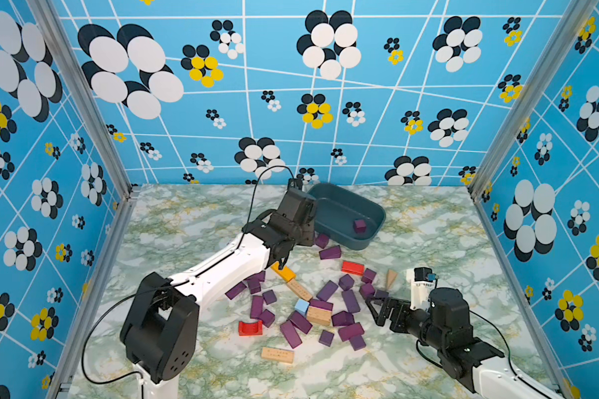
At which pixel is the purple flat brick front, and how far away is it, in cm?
(345, 332), 91.7 cm
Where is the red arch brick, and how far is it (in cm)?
(244, 329), 89.8 cm
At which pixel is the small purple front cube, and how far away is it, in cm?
(325, 339), 89.9 cm
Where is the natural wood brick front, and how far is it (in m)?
(272, 353), 0.871 m
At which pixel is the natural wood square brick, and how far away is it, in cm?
(315, 315), 91.8 cm
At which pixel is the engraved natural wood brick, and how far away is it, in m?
(297, 289), 0.980 m
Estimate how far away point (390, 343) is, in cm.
90.0
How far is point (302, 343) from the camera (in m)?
0.900
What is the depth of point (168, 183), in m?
1.244
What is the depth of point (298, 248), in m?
1.081
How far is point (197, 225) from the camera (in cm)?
114.6
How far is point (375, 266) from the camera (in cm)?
104.1
